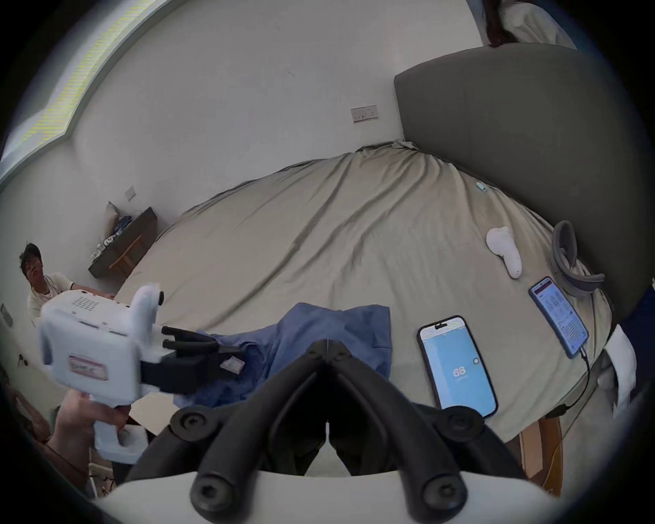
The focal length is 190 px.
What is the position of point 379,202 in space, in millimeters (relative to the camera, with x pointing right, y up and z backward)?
(161, 185, -564)

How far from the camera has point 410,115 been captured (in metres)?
0.880

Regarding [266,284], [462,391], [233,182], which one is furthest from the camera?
[233,182]

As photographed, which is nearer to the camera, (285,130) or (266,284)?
(266,284)

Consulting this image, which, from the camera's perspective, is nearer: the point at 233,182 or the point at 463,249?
the point at 463,249

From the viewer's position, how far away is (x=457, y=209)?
443 millimetres

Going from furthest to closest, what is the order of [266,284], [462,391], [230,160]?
[230,160]
[266,284]
[462,391]

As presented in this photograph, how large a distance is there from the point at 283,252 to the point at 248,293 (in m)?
0.142

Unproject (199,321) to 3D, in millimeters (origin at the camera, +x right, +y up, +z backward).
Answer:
(-307, -140, -386)

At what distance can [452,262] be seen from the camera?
0.331m

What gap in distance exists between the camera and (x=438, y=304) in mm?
282

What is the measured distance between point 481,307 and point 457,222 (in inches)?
9.75

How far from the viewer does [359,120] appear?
107.0cm

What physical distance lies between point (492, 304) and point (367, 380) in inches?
12.44

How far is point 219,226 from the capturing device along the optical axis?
80.6 centimetres

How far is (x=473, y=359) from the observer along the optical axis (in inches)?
7.62

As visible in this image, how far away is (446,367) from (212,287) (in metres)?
0.552

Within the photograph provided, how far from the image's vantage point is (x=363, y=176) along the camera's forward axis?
2.542ft

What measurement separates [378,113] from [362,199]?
94.1cm

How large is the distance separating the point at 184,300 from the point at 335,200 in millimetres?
583

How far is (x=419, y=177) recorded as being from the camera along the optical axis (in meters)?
0.634

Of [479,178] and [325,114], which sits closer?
[479,178]

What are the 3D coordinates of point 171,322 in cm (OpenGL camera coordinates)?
(-42.8, -16.6, -40.6)
